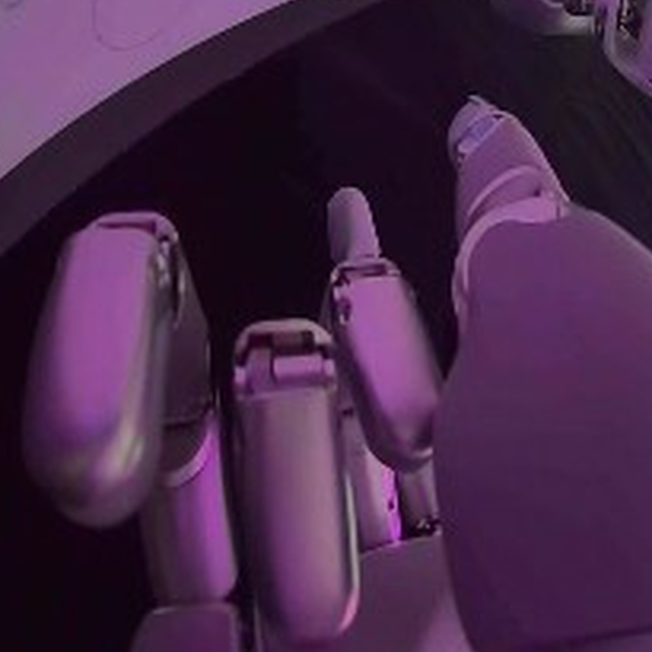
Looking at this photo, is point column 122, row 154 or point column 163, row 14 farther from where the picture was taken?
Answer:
point column 122, row 154
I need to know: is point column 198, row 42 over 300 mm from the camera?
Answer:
no
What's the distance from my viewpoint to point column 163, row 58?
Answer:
about 236 mm
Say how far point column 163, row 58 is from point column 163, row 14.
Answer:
about 31 mm
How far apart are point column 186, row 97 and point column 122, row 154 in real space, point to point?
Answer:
about 58 mm
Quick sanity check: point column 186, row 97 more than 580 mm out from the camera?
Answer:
no
